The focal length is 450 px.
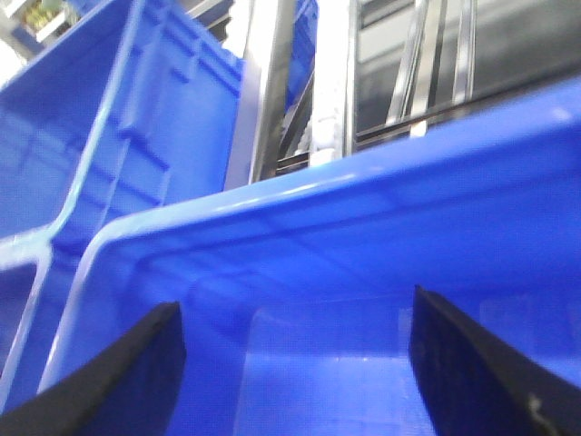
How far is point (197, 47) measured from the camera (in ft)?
1.67

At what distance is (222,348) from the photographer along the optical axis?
0.37m

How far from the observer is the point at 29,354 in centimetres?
30.3

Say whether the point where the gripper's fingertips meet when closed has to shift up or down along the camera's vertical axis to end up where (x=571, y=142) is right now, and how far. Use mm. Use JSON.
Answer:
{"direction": "up", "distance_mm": 54}

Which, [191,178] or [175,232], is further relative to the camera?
[191,178]

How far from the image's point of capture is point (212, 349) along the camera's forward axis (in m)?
0.36

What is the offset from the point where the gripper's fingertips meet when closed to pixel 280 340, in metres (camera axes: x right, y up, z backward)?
(-0.009, -0.078, -0.255)

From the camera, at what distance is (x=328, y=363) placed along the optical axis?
339 mm

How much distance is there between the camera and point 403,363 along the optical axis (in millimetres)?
306

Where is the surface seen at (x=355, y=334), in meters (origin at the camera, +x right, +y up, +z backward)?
(0.050, -0.095, -0.334)

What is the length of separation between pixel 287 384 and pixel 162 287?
0.12 metres

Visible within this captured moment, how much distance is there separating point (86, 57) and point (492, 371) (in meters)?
0.66

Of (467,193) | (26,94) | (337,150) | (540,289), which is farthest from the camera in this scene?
(26,94)

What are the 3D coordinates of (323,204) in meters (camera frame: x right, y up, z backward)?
(0.017, 0.001, -0.212)

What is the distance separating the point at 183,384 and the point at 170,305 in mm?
250

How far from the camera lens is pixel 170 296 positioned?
33.3 cm

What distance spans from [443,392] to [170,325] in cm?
6.2

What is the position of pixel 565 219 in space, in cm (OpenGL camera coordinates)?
(12.5, -0.5, -20.4)

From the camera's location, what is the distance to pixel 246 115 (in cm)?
52.3

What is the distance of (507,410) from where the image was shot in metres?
0.07

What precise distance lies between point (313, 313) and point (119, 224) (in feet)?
0.55

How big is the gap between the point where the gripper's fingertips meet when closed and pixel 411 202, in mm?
106

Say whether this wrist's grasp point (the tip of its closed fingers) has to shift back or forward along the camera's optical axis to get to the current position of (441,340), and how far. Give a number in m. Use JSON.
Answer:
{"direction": "back", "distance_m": 0.021}

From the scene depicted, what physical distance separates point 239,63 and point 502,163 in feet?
1.52

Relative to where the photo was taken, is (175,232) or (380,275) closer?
(175,232)

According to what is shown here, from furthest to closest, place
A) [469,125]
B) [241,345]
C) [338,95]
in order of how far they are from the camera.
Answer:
[338,95]
[241,345]
[469,125]

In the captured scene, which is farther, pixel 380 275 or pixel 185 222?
pixel 380 275
